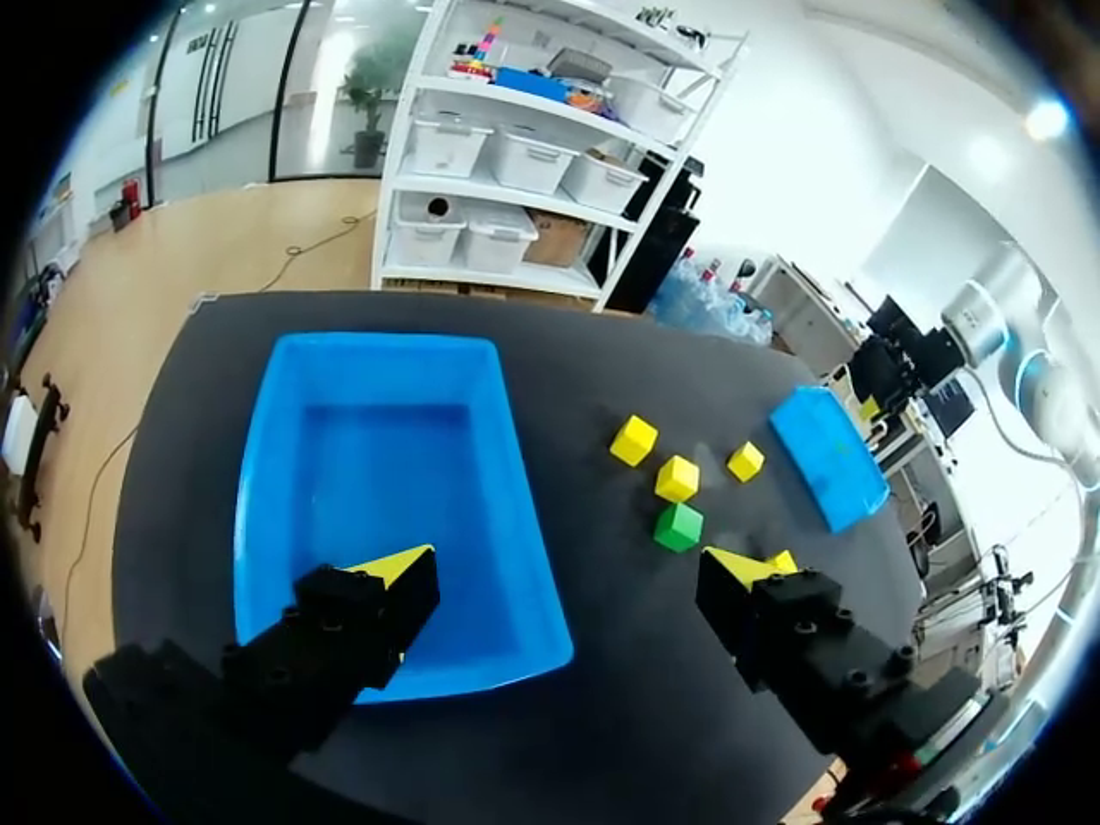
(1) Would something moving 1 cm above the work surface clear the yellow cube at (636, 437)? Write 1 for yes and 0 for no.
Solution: 0
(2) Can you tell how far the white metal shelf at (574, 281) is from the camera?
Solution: In camera coordinates, the white metal shelf at (574, 281) has a depth of 171.1 cm.
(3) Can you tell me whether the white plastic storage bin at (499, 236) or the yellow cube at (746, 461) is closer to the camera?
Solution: Checking the white plastic storage bin at (499, 236) against the yellow cube at (746, 461), the one with less depth is the yellow cube.
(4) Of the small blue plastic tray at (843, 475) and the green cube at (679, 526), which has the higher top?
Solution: Of the small blue plastic tray at (843, 475) and the green cube at (679, 526), the small blue plastic tray is taller.
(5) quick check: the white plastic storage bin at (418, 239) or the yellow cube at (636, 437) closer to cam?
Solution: In this photo, of the white plastic storage bin at (418, 239) and the yellow cube at (636, 437), the one closer to the camera is the yellow cube.
